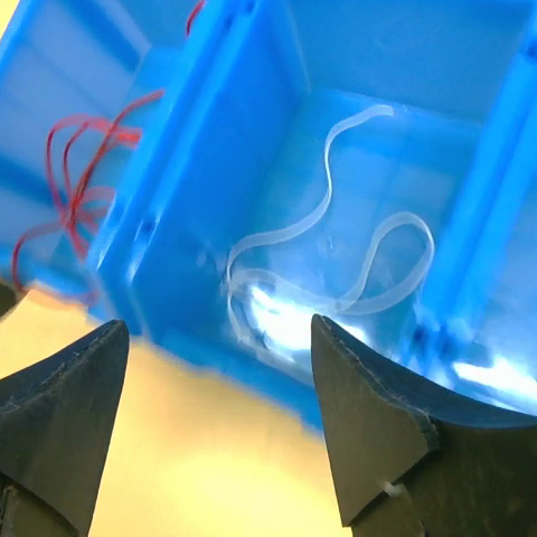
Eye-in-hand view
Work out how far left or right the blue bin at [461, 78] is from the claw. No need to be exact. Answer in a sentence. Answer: I need to move sideways to line up with the blue bin at [461, 78], and the move is 0.14 m to the right.
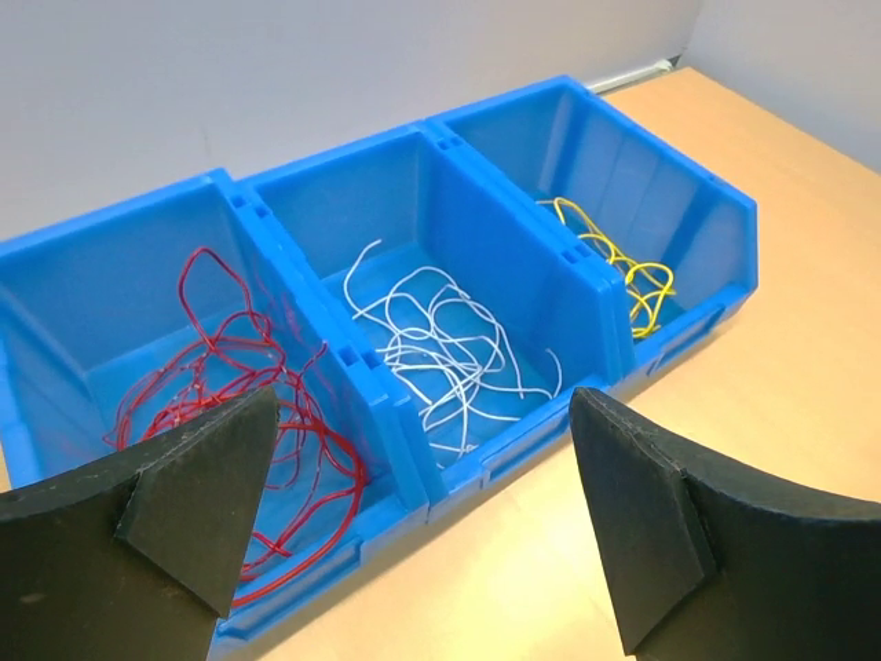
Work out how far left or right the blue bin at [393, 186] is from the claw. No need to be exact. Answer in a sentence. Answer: I need to move sideways to line up with the blue bin at [393, 186], and the move is 0.03 m to the left.
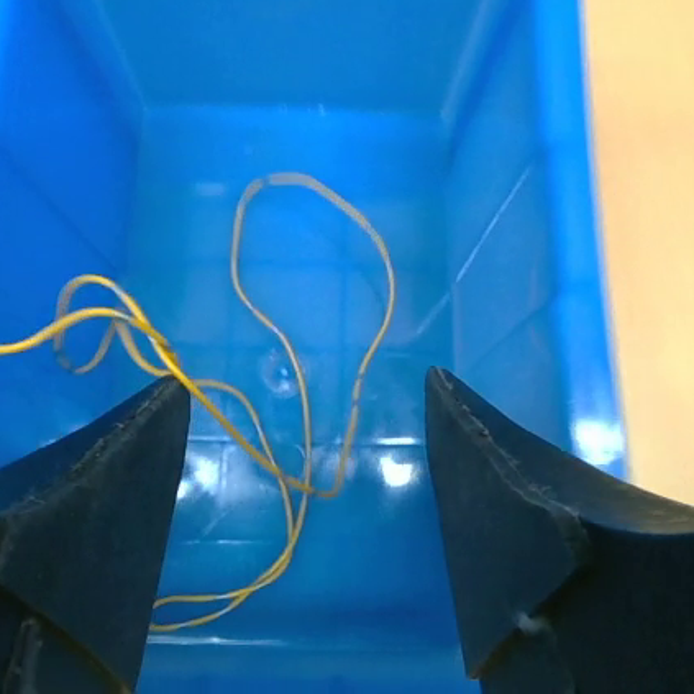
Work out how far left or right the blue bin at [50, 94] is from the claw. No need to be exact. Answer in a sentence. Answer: I need to move sideways to line up with the blue bin at [50, 94], and the move is 0.07 m to the left.
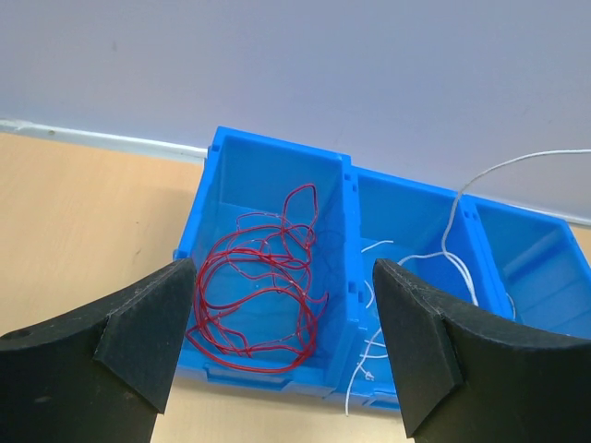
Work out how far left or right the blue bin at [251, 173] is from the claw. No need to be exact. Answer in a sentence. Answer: I need to move sideways to line up with the blue bin at [251, 173], and the move is 0.05 m to the left.
